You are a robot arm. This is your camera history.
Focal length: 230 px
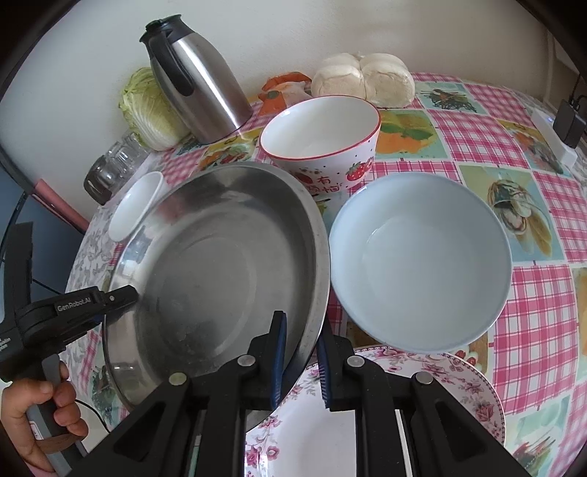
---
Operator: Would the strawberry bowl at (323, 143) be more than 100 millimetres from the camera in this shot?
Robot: yes
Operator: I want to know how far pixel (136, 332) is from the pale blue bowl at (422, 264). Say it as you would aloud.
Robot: two hundred sixty-five millimetres
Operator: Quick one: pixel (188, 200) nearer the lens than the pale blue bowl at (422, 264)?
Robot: no
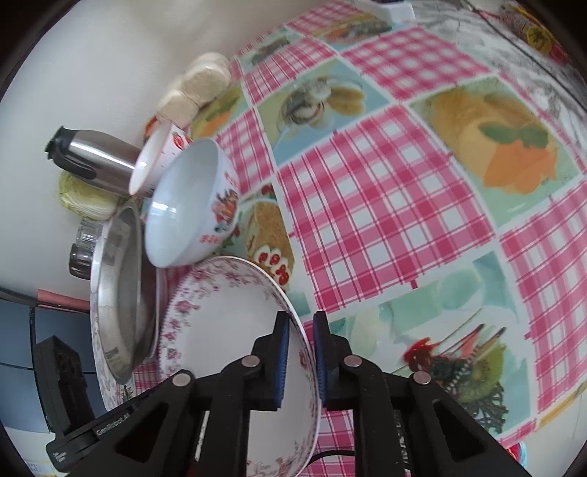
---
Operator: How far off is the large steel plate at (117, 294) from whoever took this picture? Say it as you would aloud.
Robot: two hundred seventy-nine millimetres
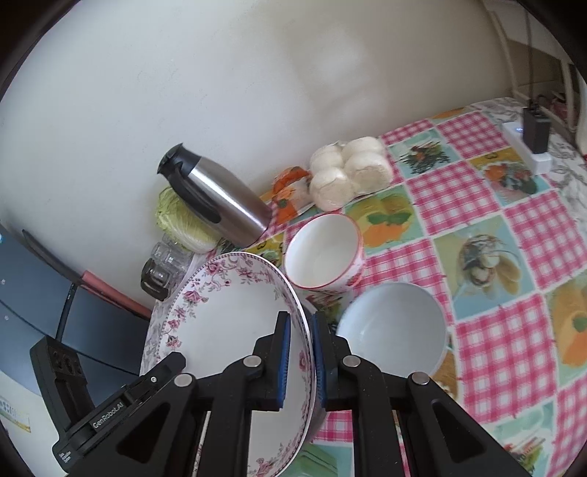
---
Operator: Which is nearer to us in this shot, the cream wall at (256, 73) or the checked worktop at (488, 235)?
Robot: the checked worktop
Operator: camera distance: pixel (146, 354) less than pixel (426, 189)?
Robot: no
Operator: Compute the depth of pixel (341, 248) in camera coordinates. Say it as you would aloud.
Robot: three hundred thirty-eight millimetres
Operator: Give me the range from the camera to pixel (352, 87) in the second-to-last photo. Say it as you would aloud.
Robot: one hundred sixty-one millimetres
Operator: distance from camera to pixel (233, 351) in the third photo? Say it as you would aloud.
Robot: one hundred sixty-three millimetres
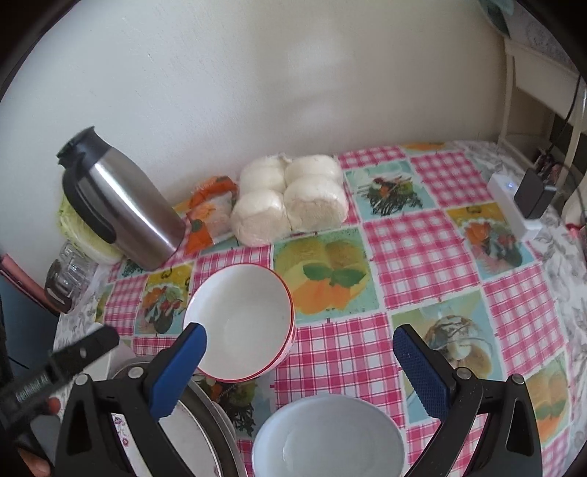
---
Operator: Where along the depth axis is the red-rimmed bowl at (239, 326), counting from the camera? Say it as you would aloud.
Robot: two hundred thirty-eight millimetres
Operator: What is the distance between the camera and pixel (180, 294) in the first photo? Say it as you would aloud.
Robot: one hundred eighty-six millimetres
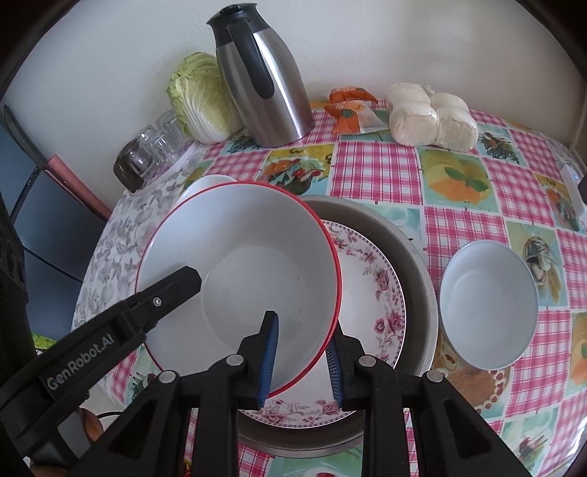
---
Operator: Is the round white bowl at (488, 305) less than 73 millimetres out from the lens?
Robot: no
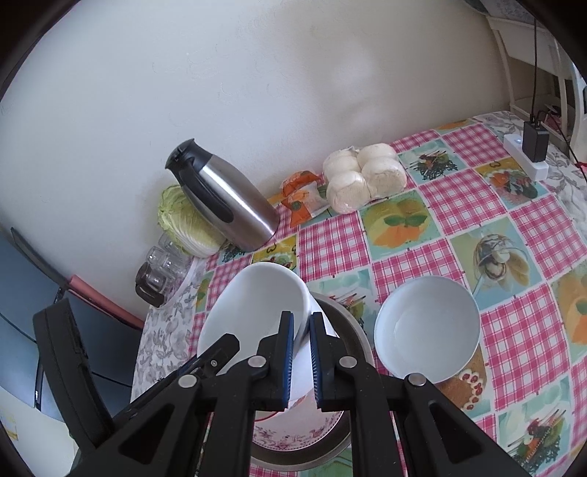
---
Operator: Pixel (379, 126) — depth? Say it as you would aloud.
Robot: four hundred fifty-seven millimetres
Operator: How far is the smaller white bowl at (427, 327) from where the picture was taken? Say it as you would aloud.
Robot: two hundred fourteen millimetres
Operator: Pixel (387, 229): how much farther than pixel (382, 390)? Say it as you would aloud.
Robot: two hundred seventy-nine millimetres
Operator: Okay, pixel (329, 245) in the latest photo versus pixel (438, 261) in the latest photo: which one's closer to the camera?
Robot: pixel (438, 261) in the latest photo
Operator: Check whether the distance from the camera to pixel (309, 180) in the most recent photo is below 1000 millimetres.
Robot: yes
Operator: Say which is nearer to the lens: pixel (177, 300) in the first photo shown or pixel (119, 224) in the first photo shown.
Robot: pixel (177, 300) in the first photo shown
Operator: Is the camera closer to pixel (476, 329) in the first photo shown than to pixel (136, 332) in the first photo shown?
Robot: yes
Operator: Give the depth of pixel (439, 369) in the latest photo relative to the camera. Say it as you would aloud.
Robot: one hundred seventy-two millimetres
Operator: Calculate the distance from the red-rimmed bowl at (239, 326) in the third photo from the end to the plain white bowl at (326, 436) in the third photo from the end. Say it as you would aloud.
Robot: one hundred forty-nine millimetres
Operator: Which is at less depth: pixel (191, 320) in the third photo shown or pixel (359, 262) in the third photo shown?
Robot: pixel (191, 320) in the third photo shown
